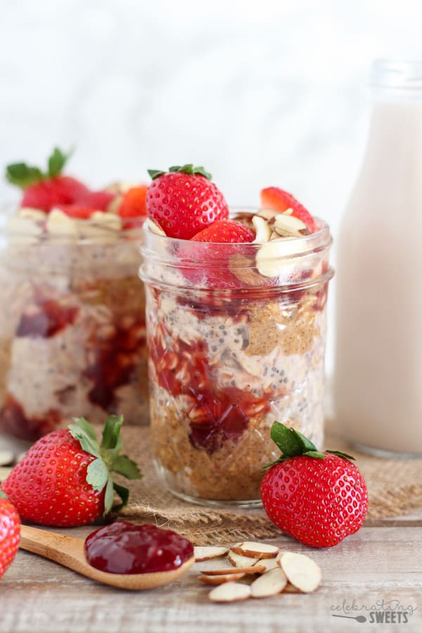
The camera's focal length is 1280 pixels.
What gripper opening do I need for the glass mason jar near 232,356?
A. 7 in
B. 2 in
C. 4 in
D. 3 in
D.
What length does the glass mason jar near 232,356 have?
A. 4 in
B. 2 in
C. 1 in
A.
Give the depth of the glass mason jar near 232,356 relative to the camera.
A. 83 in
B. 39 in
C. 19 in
C.
